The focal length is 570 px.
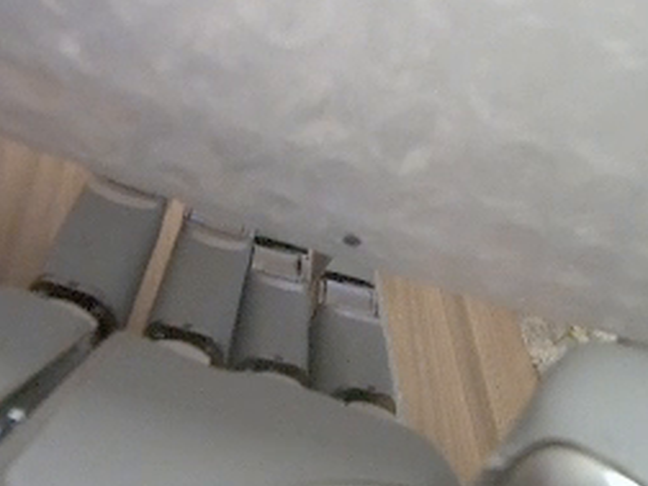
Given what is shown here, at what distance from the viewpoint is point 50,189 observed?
174 millimetres

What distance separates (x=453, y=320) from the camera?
410mm

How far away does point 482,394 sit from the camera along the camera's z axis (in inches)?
15.21

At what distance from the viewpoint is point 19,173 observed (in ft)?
0.55

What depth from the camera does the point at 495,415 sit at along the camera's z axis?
388 millimetres
